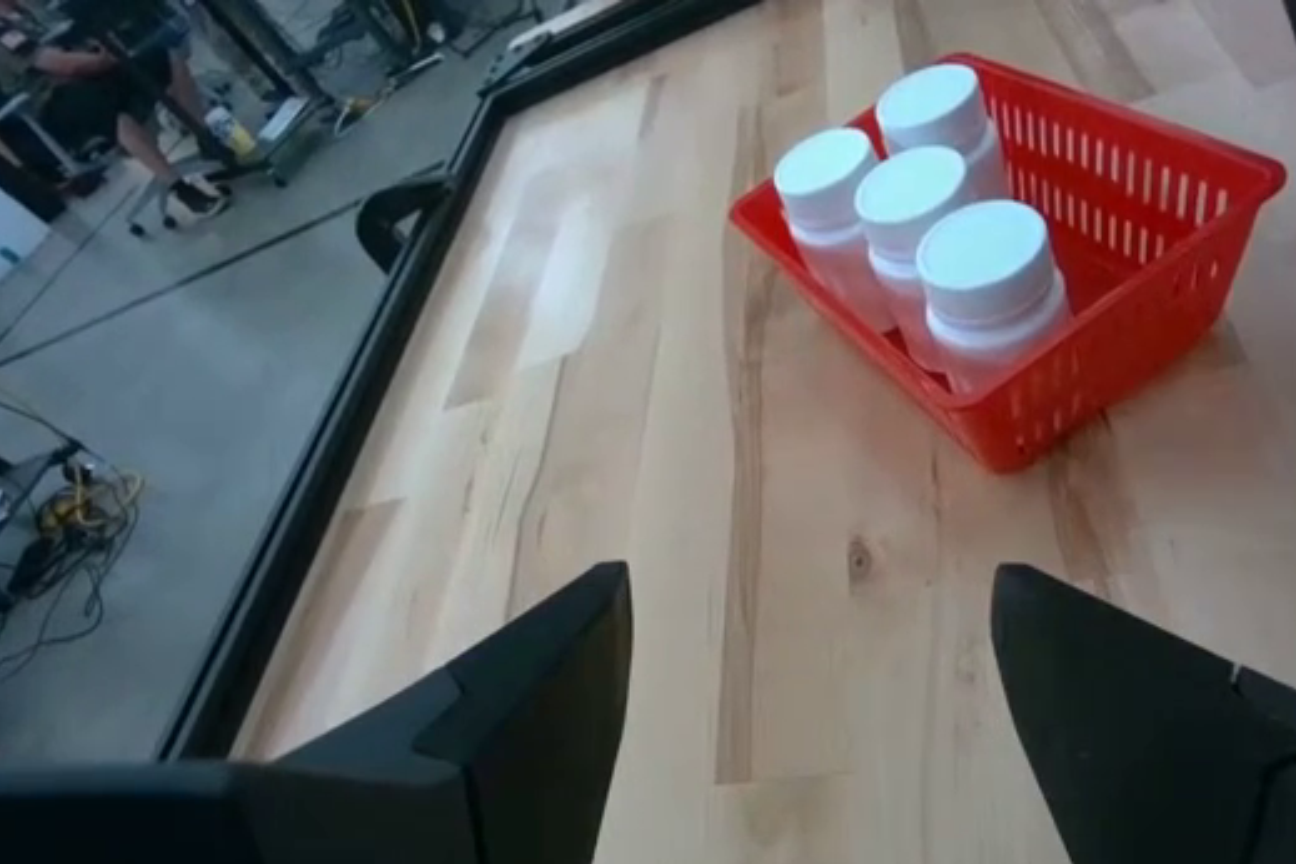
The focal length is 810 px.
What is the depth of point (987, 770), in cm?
20.9
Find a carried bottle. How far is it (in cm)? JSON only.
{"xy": [930, 113], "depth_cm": 26.8}
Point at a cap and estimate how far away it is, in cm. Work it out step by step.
Position in the image: (915, 188)
Opposite edges: (868, 238), (952, 150)
Span in the image = √((952 − 868)² + (238 − 150)²) = 122 px
Physical span ≈ 3.8 cm
Distance = focal length × physical span ÷ span in the image = 810 × 3.8 ÷ 122 = 25.2 cm
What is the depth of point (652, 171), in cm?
48.9
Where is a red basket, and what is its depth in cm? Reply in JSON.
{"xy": [1147, 191], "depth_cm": 25.7}
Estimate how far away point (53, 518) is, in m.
2.502
